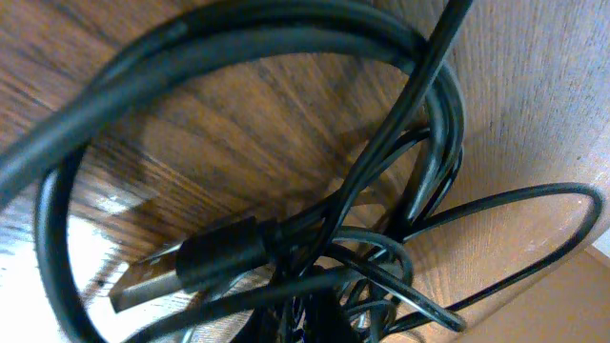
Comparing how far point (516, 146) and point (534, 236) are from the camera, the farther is point (534, 236).
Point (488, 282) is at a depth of 33 cm.
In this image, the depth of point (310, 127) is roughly 6 cm.
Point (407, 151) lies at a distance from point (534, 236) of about 27 cm.
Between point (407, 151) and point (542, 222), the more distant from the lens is point (542, 222).
